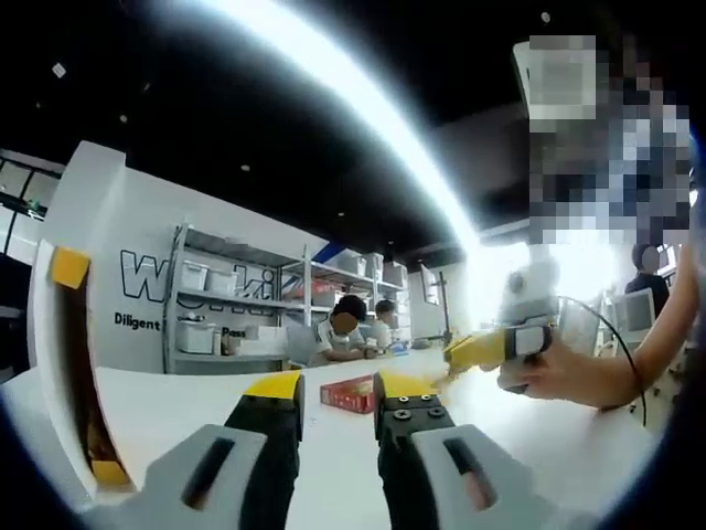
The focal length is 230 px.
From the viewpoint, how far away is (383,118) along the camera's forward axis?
1696mm

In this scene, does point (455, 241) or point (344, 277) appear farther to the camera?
point (455, 241)

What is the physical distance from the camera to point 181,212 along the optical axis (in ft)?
7.158

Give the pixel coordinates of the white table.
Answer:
(177, 409)

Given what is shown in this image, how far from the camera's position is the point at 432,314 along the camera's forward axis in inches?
183.37

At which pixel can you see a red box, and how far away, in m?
[348,393], 0.505 m

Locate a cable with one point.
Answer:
[622, 343]

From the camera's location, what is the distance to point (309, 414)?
1.517 feet

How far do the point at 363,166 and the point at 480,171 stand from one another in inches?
62.68

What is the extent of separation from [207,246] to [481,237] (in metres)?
4.729

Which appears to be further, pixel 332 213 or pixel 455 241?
pixel 455 241

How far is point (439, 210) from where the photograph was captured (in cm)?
348.4

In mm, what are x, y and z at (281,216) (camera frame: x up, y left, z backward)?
(774, 995, -3348)

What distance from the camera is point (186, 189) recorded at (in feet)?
7.372

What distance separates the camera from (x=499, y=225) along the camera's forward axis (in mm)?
3889

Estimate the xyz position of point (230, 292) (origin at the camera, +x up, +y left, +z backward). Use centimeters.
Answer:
(-22.4, 113.4, -203.3)

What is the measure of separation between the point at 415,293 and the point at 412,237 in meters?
1.361

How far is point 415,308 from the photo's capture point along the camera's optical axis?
16.378 ft

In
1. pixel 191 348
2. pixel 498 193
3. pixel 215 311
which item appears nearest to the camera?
pixel 191 348

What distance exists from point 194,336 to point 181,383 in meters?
1.310
